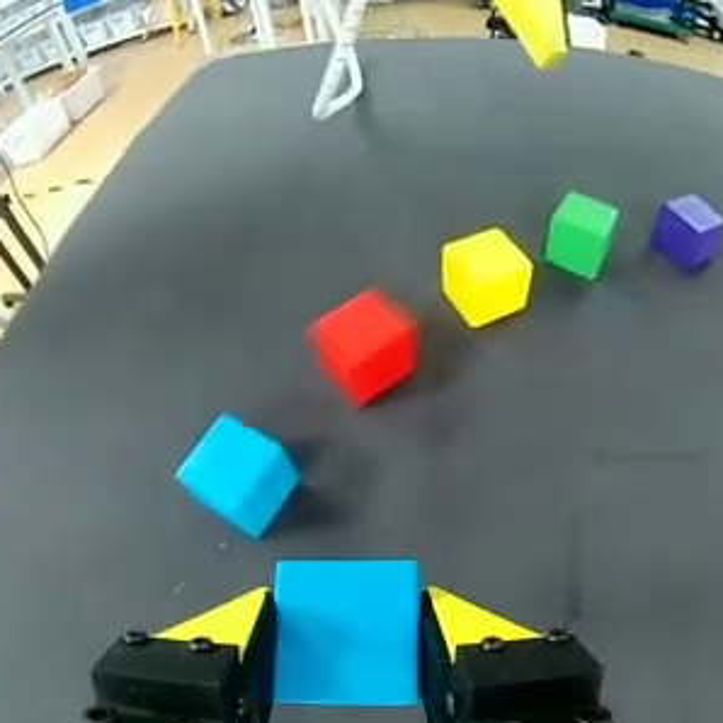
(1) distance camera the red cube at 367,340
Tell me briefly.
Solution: The depth of the red cube at 367,340 is 200 millimeters.
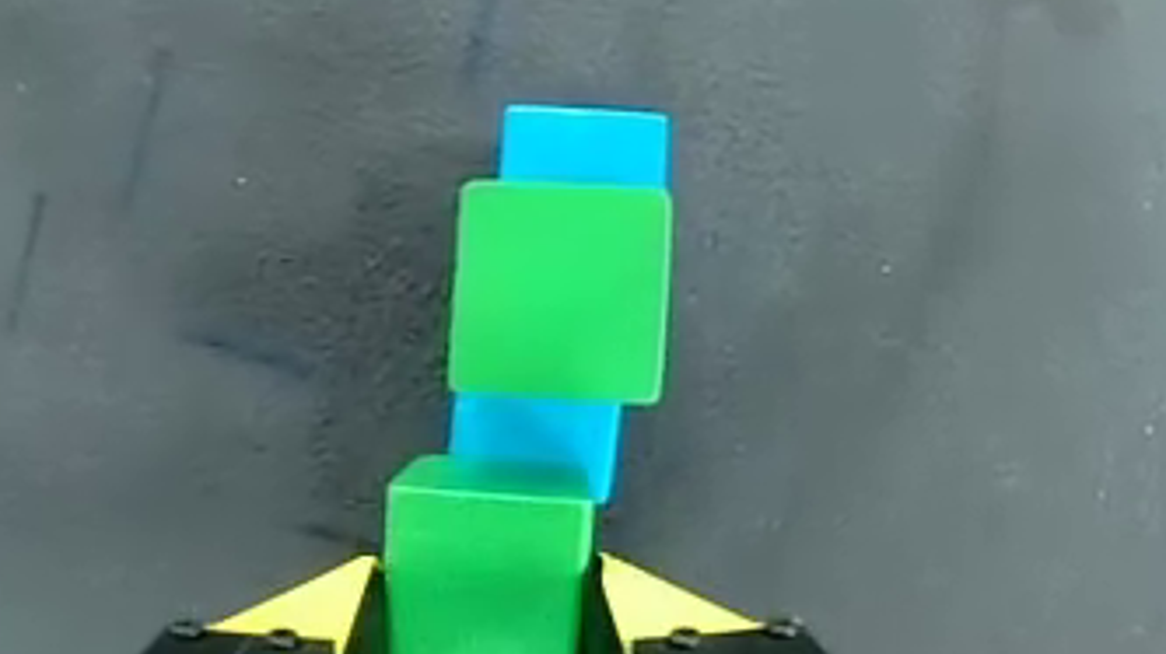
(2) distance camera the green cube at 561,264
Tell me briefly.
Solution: The depth of the green cube at 561,264 is 105 millimeters.
